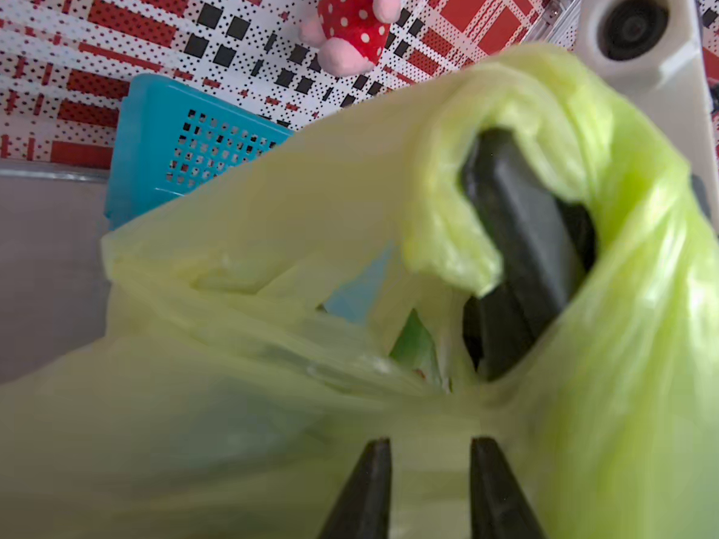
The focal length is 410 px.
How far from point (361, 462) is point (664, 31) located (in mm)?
142

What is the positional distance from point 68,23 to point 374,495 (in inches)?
17.77

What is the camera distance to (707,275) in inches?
2.41

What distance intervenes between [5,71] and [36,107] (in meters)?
0.038

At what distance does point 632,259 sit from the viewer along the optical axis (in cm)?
6.1

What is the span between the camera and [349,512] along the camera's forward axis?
0.250ft

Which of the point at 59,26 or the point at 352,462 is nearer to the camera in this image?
the point at 352,462

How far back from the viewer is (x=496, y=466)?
3.26 inches

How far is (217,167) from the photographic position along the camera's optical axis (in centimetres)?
48.0

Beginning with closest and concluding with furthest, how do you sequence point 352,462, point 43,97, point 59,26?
point 352,462 < point 59,26 < point 43,97

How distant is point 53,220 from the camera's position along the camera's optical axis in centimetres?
38.7

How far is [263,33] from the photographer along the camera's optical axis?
460 mm

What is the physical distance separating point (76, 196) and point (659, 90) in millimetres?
461

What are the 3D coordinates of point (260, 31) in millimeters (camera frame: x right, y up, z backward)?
(-107, 249, -456)

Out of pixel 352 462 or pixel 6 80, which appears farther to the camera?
pixel 6 80

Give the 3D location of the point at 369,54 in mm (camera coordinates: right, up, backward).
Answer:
(11, 202, -395)

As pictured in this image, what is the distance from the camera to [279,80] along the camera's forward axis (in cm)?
51.9

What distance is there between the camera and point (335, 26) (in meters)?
0.390

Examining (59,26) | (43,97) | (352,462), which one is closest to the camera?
(352,462)

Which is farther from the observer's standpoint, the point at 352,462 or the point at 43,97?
the point at 43,97

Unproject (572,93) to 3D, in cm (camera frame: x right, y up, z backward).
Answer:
(3.4, 2.6, -5.9)

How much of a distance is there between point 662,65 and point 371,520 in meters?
0.140

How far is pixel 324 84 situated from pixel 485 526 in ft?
1.841
